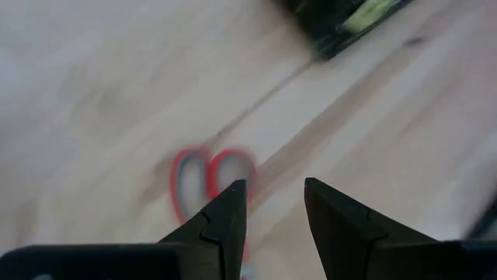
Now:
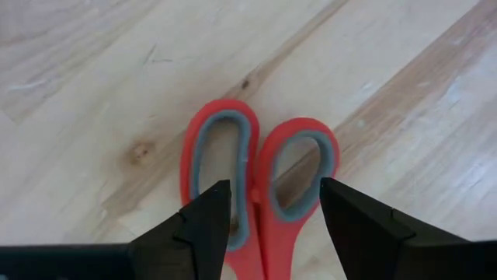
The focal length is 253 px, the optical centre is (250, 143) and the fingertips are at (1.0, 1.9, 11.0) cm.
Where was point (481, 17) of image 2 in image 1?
[341, 107]
